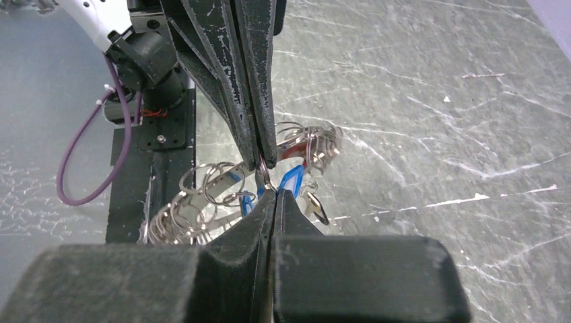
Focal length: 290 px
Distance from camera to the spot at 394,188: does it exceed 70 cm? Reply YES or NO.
NO

